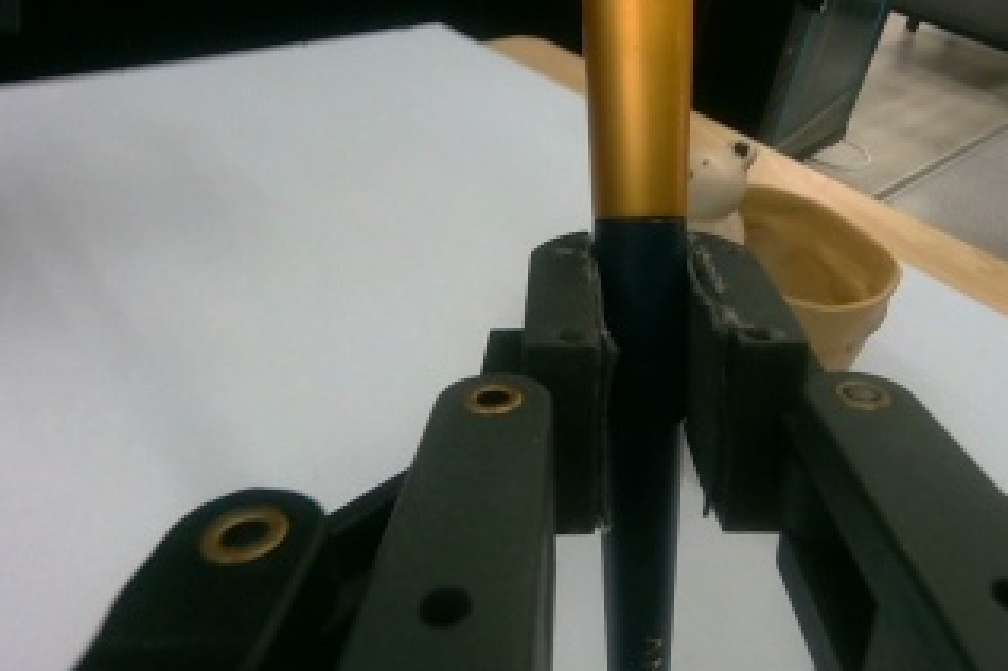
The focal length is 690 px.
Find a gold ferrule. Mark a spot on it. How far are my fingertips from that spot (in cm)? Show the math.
Where the fingertips would meet: at (642, 354), depth ≈ 11.2 cm
Gold ferrule: at (637, 163), depth ≈ 8.2 cm
Ahead = object depth − fingertip depth = 8.2 − 11.2 = -3.0 cm
Right of the fingertips ≈ -0.3 cm
Down from the fingertips ≈ -2.4 cm
Total distance = √(ahead² + right² + down²) = √((-3.0)² + (-0.3)² + (-2.4)²) = 3.9 cm
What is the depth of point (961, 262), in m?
0.432
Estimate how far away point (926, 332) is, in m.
0.337
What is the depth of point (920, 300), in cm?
35.7
